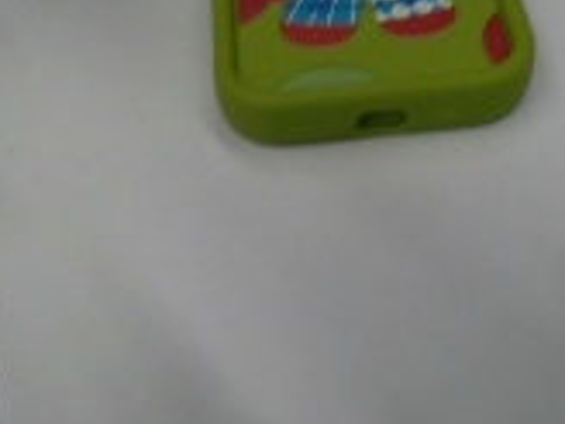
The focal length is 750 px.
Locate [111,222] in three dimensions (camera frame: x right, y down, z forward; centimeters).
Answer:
(-4.0, 0.3, 17.3)

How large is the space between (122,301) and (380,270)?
5.6 cm

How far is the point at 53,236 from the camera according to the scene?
0.17m

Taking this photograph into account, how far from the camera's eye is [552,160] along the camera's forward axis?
0.562 feet

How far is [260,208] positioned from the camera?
0.17 m

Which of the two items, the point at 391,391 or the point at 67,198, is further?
the point at 67,198

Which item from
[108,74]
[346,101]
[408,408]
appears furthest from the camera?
[108,74]

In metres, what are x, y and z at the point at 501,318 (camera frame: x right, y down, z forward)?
(0.045, 0.022, 0.152)

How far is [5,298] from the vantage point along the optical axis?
0.17m

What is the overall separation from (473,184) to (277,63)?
5.4 centimetres

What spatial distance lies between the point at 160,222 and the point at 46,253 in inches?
1.06

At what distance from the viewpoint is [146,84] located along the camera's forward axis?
0.643 feet

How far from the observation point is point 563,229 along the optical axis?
162 millimetres

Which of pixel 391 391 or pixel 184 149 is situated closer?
pixel 391 391

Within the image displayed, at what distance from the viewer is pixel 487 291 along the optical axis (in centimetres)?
15.5

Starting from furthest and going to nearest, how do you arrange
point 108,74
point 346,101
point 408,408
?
point 108,74 > point 346,101 > point 408,408

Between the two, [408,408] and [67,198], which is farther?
[67,198]

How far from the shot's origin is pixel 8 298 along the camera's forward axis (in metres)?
0.17

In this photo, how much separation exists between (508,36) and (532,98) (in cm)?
1.6

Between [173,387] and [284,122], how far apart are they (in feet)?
0.21

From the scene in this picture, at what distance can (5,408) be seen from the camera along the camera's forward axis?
0.496 feet

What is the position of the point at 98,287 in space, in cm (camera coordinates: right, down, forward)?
(-4.1, 1.7, 16.5)
